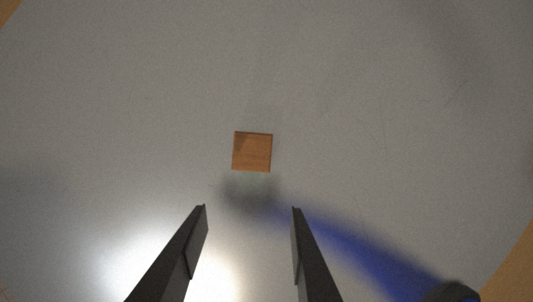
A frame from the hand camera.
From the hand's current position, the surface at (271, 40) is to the right.
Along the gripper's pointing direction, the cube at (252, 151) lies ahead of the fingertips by 2.2 inches.
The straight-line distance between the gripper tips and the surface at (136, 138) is 5.0 inches.
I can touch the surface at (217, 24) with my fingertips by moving 1.3 inches left, 4.1 inches up and 4.5 inches forward.
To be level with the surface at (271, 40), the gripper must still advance 4.4 inches.
